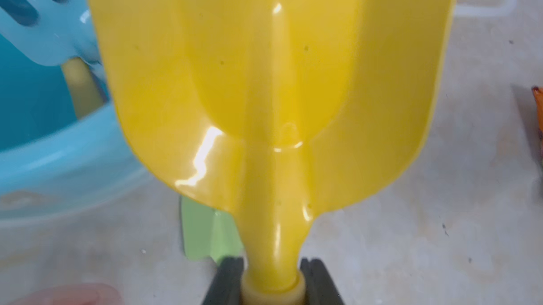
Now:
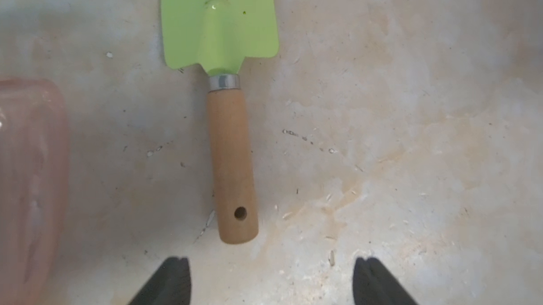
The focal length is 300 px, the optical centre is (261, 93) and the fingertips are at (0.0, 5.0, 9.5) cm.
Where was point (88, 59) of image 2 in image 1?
[128, 257]
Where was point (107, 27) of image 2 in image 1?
[142, 230]
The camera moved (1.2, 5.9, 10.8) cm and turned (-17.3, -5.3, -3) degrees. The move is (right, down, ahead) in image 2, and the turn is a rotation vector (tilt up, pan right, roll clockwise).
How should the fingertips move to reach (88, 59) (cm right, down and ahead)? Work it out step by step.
Match in image 1: (128, 257)
Lens distortion: small, but non-square pixels can throw off triangulation
Depth by eye ≈ 17.6 cm
Right of the camera = (x - centre x) · depth / focal length = (88 - 261) · 17.6 / 300 = -10.1 cm
Down from the camera = (y - centre y) · depth / focal length = (59 - 93) · 17.6 / 300 = -2.0 cm
From the fingertips = (right, down, depth) - fingertips = (-10.1, -2.0, 17.6) - (0.0, 5.0, 9.5) = (-10.1, -7.0, 8.1) cm
Between the fingers? no
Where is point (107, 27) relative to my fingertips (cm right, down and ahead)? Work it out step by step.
Match in image 1: (142, 230)
Lens distortion: small, but non-square pixels can throw off triangulation
Depth by eye ≈ 18.0 cm
Right of the camera ≈ -9.3 cm
Down from the camera ≈ -3.8 cm
From the fingertips = (right, down, depth) - fingertips = (-9.3, -3.8, 18.0) - (0.0, 5.0, 9.5) = (-9.3, -8.8, 8.5) cm
Between the fingers? no
